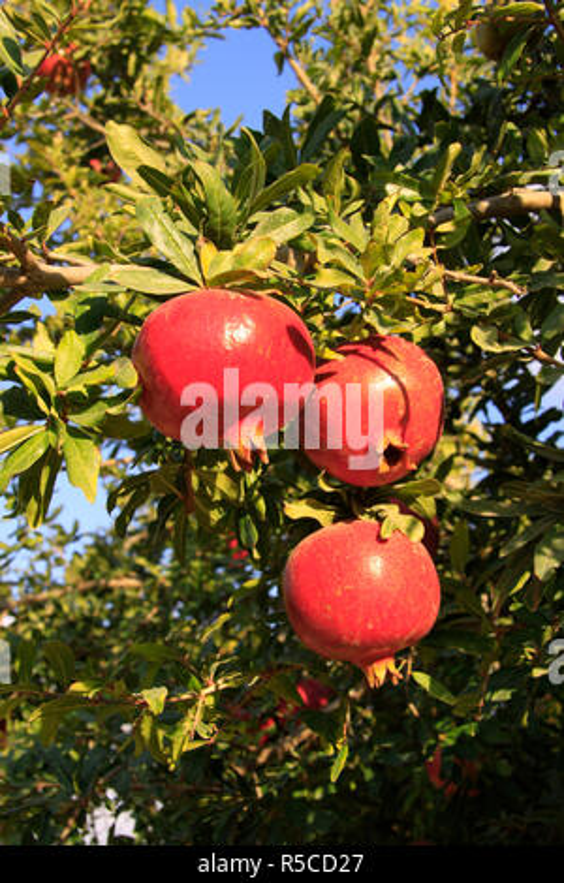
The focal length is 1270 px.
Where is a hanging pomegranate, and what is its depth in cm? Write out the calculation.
Position in the image: (222, 369)
Edge pixels: (140, 378), (314, 357)
Span in the image = √((314 − 140)² + (378 − 357)²) = 175 px
Real span ≈ 8.5 cm
Depth = focal length × real span / span in the image = 1270 × 8.5 / 175 = 61.7 cm
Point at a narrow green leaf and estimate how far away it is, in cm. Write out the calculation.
Position in the image: (168, 237)
Edge pixels: (140, 200), (200, 282)
Span in the image = √((200 − 140)² + (282 − 200)²) = 102 px
Real span ≈ 5.3 cm
Depth = focal length × real span / span in the image = 1270 × 5.3 / 102 = 66.0 cm
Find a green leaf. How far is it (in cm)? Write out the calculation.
Position in the image: (250, 173)
Edge pixels: (245, 213), (250, 132)
Span in the image = √((250 − 245)² + (213 − 132)²) = 81 px
Real span ≈ 4.3 cm
Depth = focal length × real span / span in the image = 1270 × 4.3 / 81 = 67.4 cm
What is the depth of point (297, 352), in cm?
62.5
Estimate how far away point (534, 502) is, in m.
0.824
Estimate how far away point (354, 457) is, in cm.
67.8
